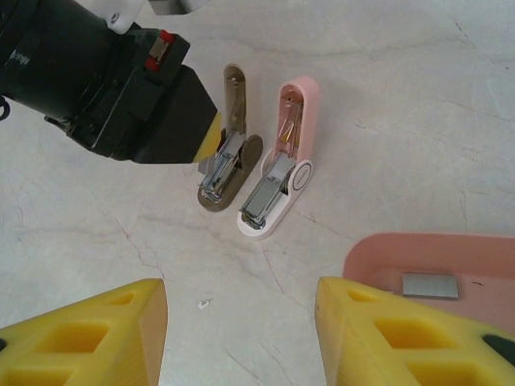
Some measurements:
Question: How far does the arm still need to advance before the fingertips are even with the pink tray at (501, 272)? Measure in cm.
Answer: 8.1 cm

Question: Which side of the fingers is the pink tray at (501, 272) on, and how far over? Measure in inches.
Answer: Right by 5.4 in

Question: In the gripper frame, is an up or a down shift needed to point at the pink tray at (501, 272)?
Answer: Down

